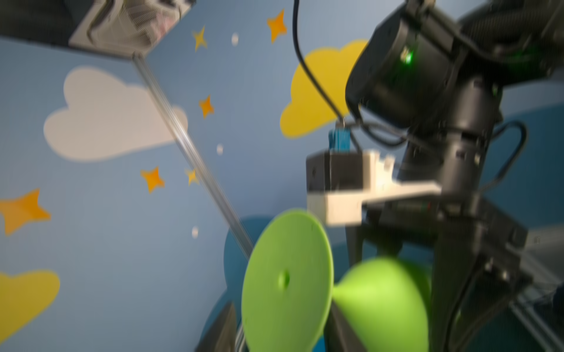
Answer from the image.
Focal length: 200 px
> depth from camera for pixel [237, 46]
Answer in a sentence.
Its depth is about 557 mm.
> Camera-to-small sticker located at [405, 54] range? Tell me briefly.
Roughly 132 mm from the viewpoint.
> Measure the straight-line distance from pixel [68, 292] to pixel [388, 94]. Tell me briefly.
About 556 mm, straight-line.
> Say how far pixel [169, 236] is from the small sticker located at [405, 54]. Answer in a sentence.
It's about 610 mm.
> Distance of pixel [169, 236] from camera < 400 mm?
no
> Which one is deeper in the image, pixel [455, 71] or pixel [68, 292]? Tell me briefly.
pixel [68, 292]
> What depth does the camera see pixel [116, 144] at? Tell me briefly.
About 504 mm.
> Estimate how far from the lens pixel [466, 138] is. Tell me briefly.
153 mm.
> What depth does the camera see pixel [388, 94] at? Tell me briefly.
About 150 mm.
